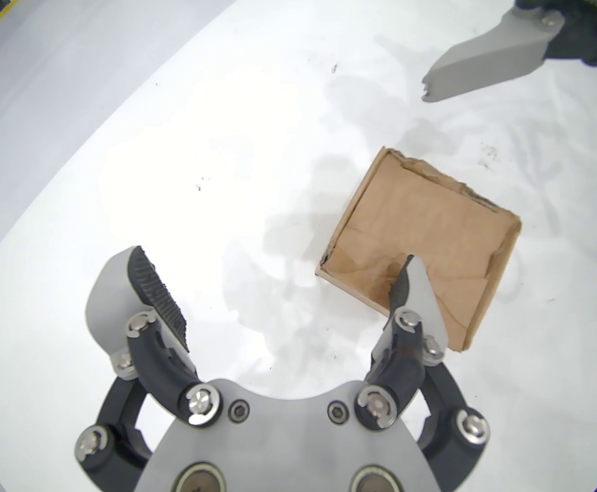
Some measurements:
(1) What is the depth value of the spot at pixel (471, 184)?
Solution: Its depth is about 20.9 centimeters.
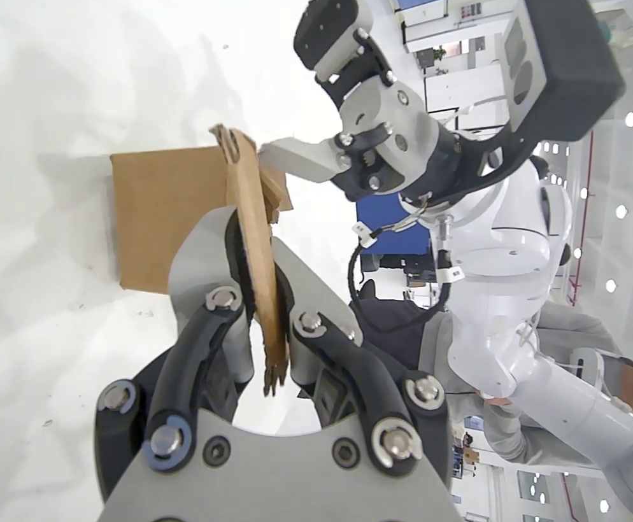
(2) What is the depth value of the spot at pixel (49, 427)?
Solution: Its depth is about 14.8 centimeters.
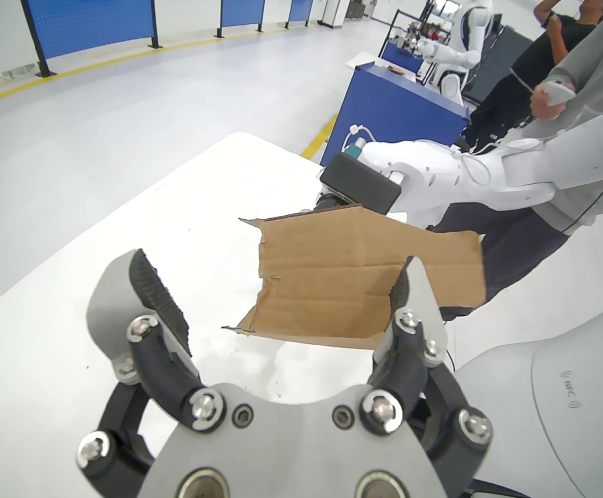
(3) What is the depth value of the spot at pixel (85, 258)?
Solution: Its depth is about 37.5 centimeters.
